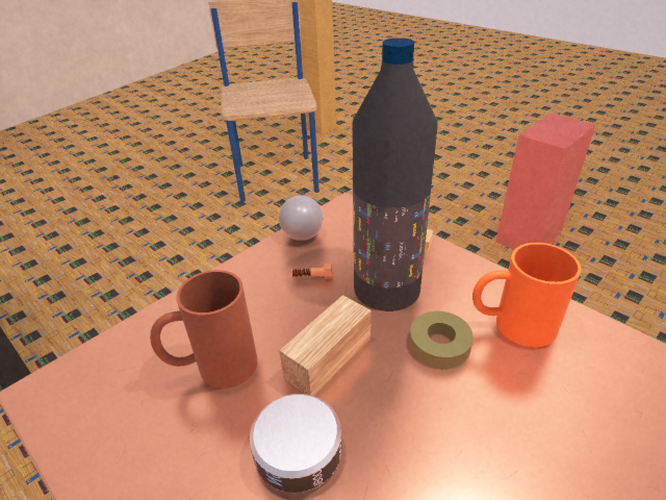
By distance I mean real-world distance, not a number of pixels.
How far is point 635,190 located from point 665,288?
0.75 m

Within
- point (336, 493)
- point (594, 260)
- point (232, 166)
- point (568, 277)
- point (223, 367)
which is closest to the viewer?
point (336, 493)

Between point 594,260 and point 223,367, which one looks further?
point 594,260

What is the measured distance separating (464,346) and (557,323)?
107 millimetres

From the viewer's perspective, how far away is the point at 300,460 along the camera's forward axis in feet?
1.38

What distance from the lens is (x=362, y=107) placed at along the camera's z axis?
1.592 feet

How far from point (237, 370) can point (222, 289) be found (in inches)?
3.48

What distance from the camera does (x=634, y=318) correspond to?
1736 millimetres

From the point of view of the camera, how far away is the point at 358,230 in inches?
22.05

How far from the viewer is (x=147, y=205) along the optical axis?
2.45m

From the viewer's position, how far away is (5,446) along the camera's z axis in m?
1.42

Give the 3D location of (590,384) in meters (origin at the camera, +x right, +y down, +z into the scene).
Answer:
(0.274, 0.143, 0.513)

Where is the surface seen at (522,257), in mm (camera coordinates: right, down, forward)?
(220, 9, 558)

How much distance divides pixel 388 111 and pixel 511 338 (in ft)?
0.98

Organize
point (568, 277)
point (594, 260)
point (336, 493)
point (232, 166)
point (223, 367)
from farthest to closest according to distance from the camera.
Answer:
point (232, 166)
point (594, 260)
point (568, 277)
point (223, 367)
point (336, 493)

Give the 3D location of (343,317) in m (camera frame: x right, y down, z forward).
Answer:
(0.012, 0.075, 0.538)

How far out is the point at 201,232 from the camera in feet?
7.37

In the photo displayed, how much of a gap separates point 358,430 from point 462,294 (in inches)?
9.44

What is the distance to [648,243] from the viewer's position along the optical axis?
207.1 cm

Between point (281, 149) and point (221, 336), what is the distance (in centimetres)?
252.5

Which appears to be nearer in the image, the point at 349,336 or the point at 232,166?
the point at 349,336

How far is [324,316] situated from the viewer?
540 mm

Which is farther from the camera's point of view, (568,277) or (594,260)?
(594,260)
